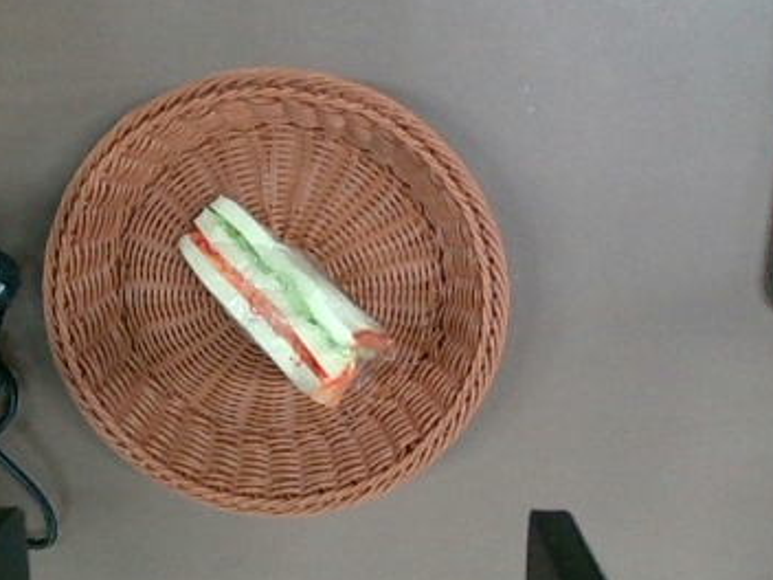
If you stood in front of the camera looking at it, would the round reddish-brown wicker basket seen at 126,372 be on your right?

Yes

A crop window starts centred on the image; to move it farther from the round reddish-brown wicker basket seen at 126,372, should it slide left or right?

Right

